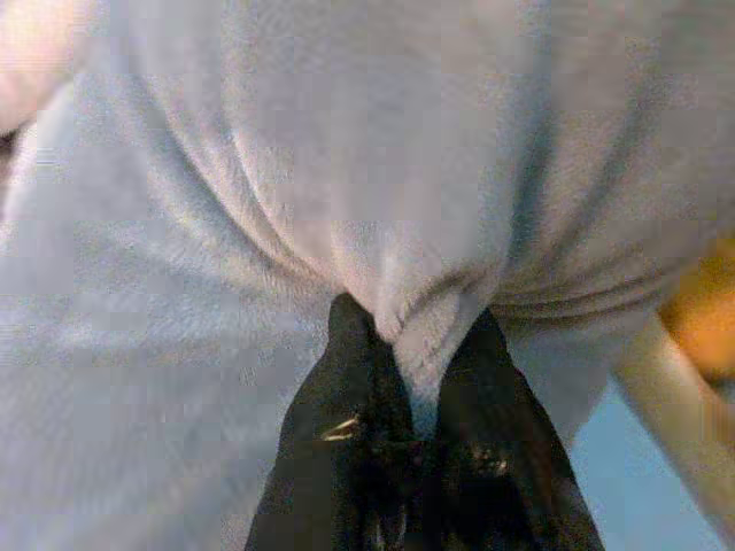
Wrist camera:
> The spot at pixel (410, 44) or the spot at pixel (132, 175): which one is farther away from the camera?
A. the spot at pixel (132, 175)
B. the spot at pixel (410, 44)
A.
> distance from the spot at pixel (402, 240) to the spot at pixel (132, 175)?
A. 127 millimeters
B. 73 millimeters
B.
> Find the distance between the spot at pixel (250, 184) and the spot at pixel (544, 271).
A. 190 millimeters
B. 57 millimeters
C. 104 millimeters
B.
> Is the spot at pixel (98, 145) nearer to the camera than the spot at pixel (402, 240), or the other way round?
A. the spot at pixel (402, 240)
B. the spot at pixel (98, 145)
A.
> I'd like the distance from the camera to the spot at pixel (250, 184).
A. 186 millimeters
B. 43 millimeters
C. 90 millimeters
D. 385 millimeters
C.
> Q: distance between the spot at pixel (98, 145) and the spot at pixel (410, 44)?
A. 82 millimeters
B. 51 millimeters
A.
